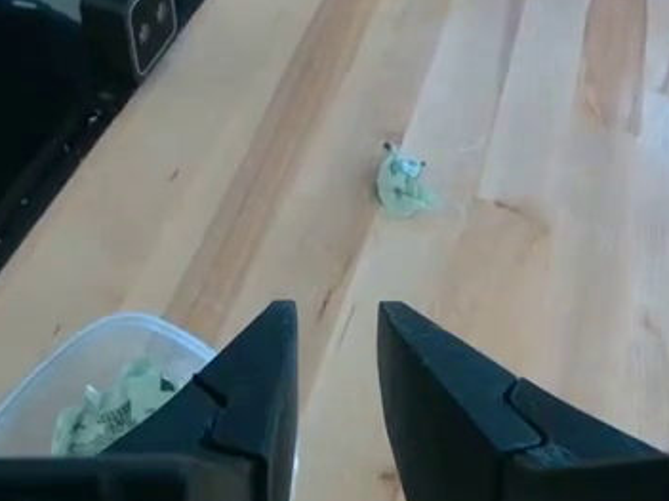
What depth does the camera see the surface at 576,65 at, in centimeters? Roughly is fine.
41 centimeters
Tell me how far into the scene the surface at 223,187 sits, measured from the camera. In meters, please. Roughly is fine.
0.30 meters
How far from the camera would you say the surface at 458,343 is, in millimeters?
90 millimeters
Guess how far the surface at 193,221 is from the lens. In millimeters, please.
288 millimeters
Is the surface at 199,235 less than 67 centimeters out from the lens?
Yep
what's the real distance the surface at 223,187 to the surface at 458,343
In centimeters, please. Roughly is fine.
23 centimeters
